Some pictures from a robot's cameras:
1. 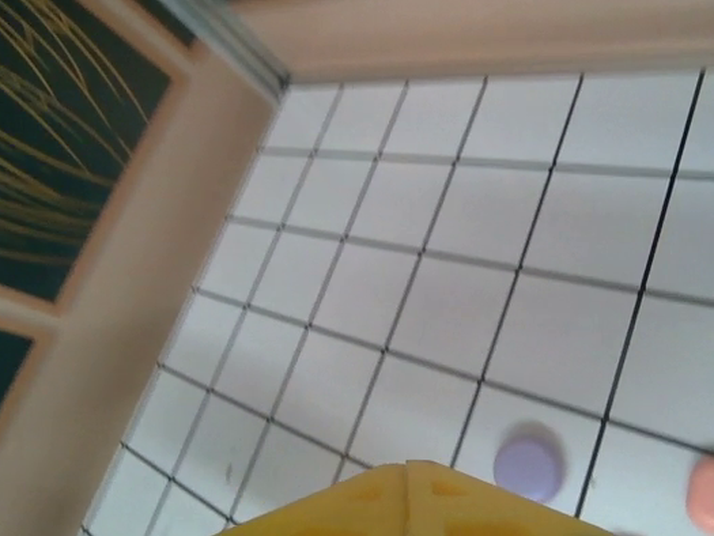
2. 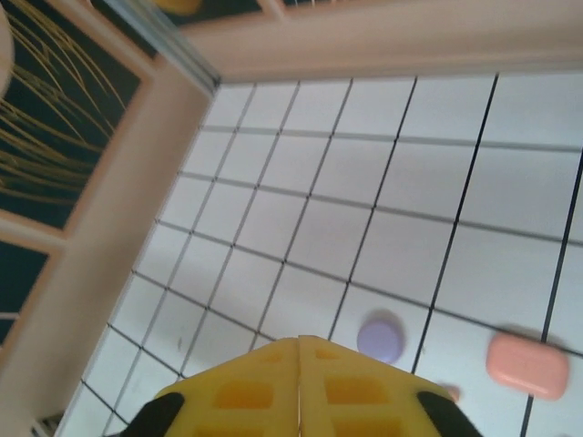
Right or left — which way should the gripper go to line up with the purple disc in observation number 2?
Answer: right
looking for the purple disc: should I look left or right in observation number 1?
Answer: right
